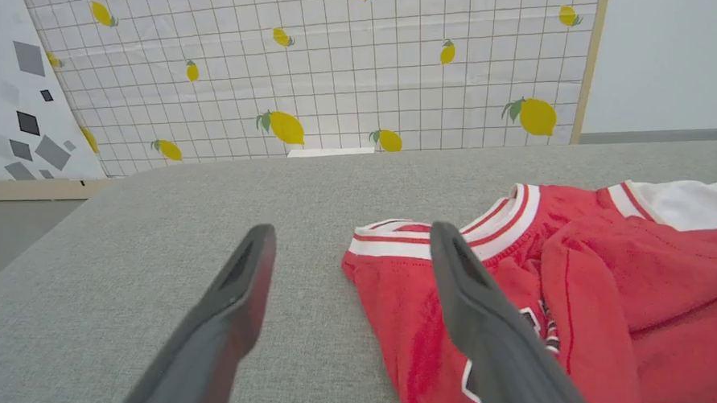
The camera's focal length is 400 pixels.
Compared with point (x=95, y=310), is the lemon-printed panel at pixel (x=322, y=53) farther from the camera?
Yes

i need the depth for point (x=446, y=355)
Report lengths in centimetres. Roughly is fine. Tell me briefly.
The camera sees point (x=446, y=355) at a depth of 17 centimetres.

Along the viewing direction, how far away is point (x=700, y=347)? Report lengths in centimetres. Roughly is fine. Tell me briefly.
The estimated depth of point (x=700, y=347) from the camera is 19 centimetres.

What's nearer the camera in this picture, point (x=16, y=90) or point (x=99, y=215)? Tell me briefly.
Of the two, point (x=16, y=90) and point (x=99, y=215), the one nearest the camera is point (x=99, y=215).

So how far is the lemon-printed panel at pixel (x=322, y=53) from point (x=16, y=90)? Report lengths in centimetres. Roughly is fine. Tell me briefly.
The distance of the lemon-printed panel at pixel (x=322, y=53) from point (x=16, y=90) is about 85 centimetres.

